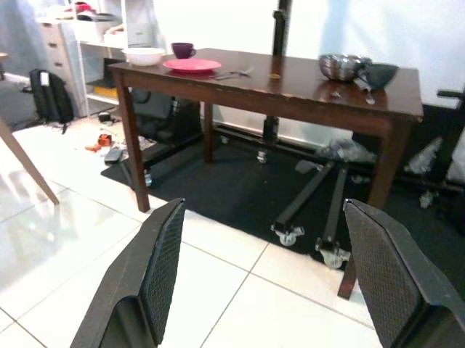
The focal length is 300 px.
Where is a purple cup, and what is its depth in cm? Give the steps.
Location: (182, 49)
Endpoints: (173, 51), (195, 51)
Size in pixels = 195 − 173 = 22 px
True size ≈ 8.2 cm
Depth = focal length × true size / size in pixels = 300 × 8.2 / 22 = 111.8 cm
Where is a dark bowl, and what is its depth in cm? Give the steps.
Location: (378, 75)
Endpoints: (377, 64), (377, 88)
Size in pixels = 88 − 64 = 24 px
True size ≈ 6.9 cm
Depth = focal length × true size / size in pixels = 300 × 6.9 / 24 = 86.2 cm
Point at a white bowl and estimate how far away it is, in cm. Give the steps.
Location: (144, 55)
Endpoints: (126, 56), (163, 56)
Size in pixels = 163 − 126 = 37 px
True size ≈ 12.6 cm
Depth = focal length × true size / size in pixels = 300 × 12.6 / 37 = 102.2 cm
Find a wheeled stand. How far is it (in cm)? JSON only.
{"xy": [333, 211], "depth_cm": 117.4}
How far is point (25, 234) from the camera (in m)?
1.164
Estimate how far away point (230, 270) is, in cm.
103.0
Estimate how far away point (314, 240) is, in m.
1.183
